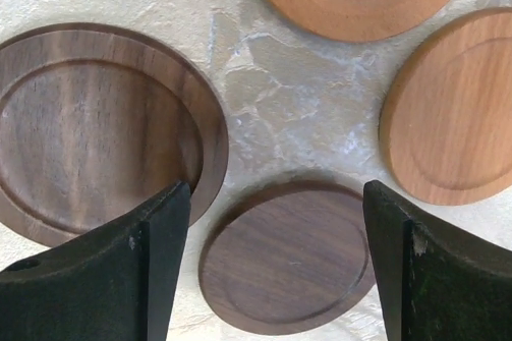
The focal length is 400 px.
How deep is the round mid-brown wooden coaster seen at (477, 107) relative to the fingertips, in the gripper's pointing direction?
(A) 36 mm
(B) 67 mm
(C) 19 mm
Answer:
(A)
How deep is the brown coaster seen at (79, 119) relative to the fingertips, in the gripper's pointing direction?
Answer:
9 mm
am I lined up on the round mid-brown wooden coaster seen at (477, 107) to within 50 mm
(A) No
(B) Yes
Answer:
(A)
